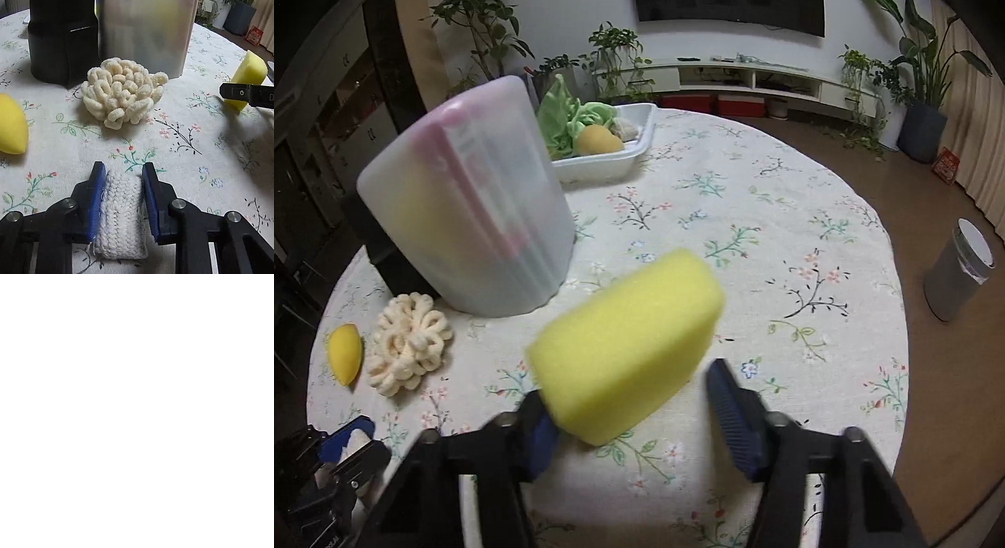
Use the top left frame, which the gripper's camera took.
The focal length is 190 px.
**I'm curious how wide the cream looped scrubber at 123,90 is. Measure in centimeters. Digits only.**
6.0

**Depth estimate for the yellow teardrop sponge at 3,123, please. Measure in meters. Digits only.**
0.109

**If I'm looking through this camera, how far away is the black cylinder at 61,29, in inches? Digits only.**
5.9

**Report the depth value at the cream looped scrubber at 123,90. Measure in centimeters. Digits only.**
13.8

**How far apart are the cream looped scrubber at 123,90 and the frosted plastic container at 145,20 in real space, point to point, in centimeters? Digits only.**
7.9

